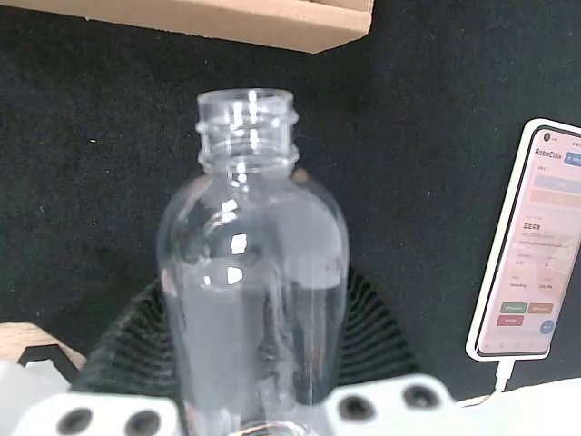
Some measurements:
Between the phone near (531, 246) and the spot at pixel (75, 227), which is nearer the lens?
The spot at pixel (75, 227) is closest.
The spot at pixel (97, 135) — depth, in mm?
Around 183 mm.
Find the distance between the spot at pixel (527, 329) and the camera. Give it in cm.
Its depth is about 28.4 cm.
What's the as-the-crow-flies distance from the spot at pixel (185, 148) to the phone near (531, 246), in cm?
It comes to 22.6 cm.
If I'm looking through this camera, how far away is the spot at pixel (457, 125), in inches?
Somewhere near 9.2 in.
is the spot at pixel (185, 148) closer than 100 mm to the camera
No
